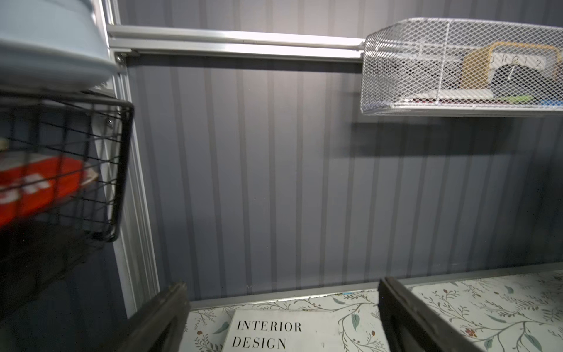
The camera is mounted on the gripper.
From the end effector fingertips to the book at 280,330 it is 257 millimetres.
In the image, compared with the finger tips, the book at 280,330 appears lower.
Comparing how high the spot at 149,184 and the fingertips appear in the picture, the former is higher.
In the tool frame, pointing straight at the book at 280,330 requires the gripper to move down.
